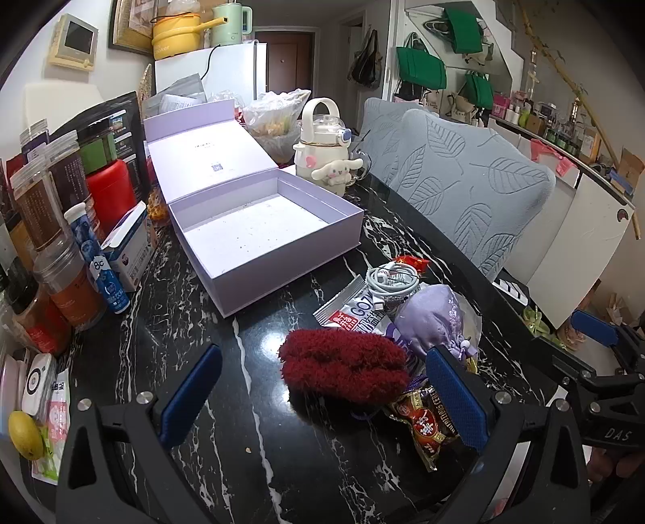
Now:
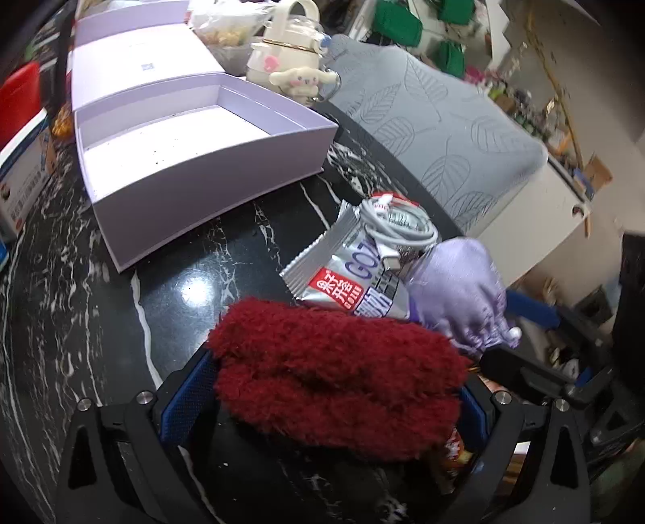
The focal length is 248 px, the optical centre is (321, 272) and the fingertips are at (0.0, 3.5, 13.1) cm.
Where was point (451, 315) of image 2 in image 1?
[418, 334]
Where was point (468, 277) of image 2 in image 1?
[428, 309]
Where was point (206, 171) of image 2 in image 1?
[282, 257]
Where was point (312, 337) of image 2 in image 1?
[319, 337]
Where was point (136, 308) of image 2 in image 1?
[236, 338]
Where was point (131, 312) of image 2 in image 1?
[232, 340]
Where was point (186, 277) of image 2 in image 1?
[267, 321]
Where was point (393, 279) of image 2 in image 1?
[379, 315]
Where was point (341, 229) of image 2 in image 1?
[352, 289]
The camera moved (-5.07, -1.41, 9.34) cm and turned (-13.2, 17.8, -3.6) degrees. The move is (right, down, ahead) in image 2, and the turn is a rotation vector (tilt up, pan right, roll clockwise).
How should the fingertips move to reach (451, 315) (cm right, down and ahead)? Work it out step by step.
Match in image 1: (418, 334)
Lens distortion: large, but it has little effect on this depth
Without the rotation = (418, 334) rotated by (13.2, -17.8, 3.6) degrees = (333, 276)
Shift in x = 333 - 451 = -118 px
Pixels from centre = 333 - 321 = 12 px
Depth = (focal length * move right - pixels from centre * move ahead) / shift = (248 * (-5.07) - 12 * 9.34) / (-118) = (-1257.36 - 112.08) / (-118) = -1369.44 / (-118) = 11.6 cm
Right of the camera ~ 6.9 cm
Down from the camera ~ 2.3 cm
Offset = (right, down, depth) - fingertips = (6.9, 2.3, 11.6) - (0.0, 3.5, 13.1) = (6.9, -1.2, -1.5) cm
Between the fingers? no
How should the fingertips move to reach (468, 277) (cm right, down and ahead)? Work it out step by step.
Match in image 1: (428, 309)
Lens distortion: large, but it has little effect on this depth
Without the rotation = (428, 309) rotated by (13.2, -17.8, 3.6) degrees = (344, 254)
Shift in x = 344 - 468 = -124 px
Pixels from centre = 344 - 321 = 23 px
Depth = (focal length * move right - pixels from centre * move ahead) / shift = (248 * (-5.07) - 23 * 9.34) / (-124) = (-1257.36 - 214.82) / (-124) = -1472.18 / (-124) = 11.9 cm
Right of the camera ~ 8.1 cm
Down from the camera ~ 0.3 cm
Offset = (right, down, depth) - fingertips = (8.1, 0.3, 11.9) - (0.0, 3.5, 13.1) = (8.1, -3.2, -1.2) cm
Between the fingers? no
